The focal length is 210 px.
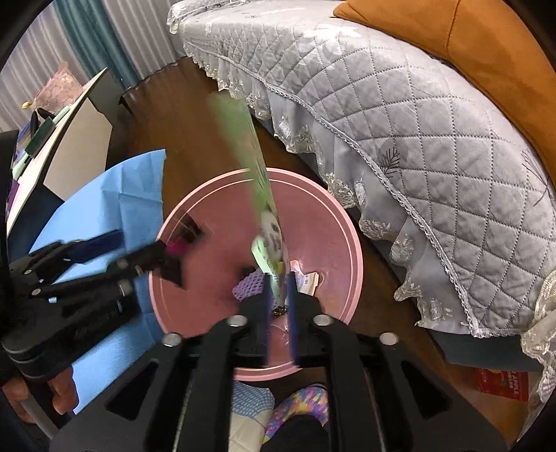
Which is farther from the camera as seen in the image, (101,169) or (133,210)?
(101,169)

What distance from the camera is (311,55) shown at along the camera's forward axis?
8.56 inches

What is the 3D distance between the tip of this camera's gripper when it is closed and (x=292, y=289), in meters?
0.029

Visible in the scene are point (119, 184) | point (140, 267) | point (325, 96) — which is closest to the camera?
point (140, 267)

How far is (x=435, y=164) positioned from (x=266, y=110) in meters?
0.423

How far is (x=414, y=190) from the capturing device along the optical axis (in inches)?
7.97

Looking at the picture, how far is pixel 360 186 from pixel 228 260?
270 mm

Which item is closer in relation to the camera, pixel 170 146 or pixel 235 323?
pixel 235 323

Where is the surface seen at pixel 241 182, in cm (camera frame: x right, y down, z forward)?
(-4.9, -6.2, 28.0)

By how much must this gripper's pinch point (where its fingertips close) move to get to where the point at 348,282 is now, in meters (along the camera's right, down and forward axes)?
(0.074, 0.021, 0.084)

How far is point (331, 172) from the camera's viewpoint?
14.01 inches

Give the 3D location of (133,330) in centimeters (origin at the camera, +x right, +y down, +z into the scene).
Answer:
(-16.8, 11.9, 18.5)

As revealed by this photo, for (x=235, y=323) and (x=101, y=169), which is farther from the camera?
(x=101, y=169)

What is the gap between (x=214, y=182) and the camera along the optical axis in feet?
0.883

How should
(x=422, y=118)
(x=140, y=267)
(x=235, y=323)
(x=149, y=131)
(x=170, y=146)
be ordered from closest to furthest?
1. (x=235, y=323)
2. (x=140, y=267)
3. (x=422, y=118)
4. (x=170, y=146)
5. (x=149, y=131)

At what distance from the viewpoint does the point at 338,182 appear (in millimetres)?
347

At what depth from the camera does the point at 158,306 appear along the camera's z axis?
0.210m

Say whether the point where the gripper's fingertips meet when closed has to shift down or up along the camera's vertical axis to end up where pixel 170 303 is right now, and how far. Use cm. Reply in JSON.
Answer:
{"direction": "down", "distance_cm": 5.6}

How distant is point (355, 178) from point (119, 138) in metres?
1.286

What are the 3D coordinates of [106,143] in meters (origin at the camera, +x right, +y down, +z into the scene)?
(-0.653, -0.325, 0.569)

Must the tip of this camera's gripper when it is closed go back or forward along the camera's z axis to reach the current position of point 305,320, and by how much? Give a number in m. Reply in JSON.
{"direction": "back", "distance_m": 0.050}

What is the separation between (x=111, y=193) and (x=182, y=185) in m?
0.389

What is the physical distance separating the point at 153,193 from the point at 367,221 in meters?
0.399

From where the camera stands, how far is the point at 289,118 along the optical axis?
0.376m

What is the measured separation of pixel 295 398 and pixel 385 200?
0.415 m

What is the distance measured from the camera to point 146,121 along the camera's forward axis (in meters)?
0.917

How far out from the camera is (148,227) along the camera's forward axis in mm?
328
